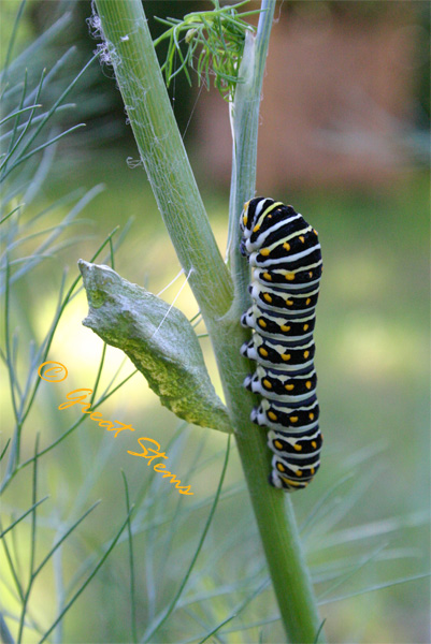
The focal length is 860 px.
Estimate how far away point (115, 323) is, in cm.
10.0
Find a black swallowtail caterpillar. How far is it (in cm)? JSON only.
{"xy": [283, 336], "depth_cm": 11.6}
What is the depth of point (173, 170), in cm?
10.4
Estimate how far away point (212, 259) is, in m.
0.11
